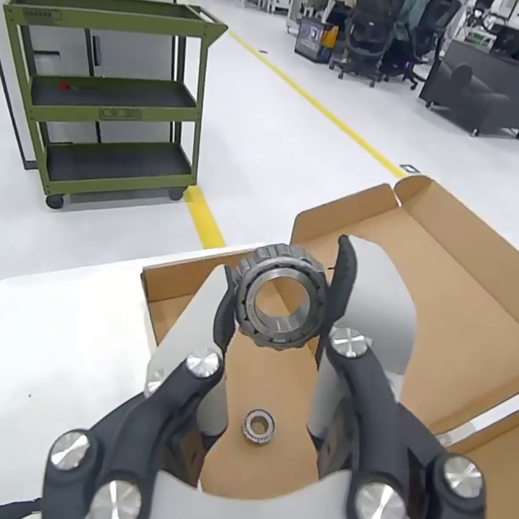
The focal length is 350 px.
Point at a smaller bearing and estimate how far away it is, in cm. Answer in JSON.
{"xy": [260, 424], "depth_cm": 41.3}
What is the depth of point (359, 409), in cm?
7.4
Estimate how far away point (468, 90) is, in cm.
234.6
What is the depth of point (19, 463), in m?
0.350
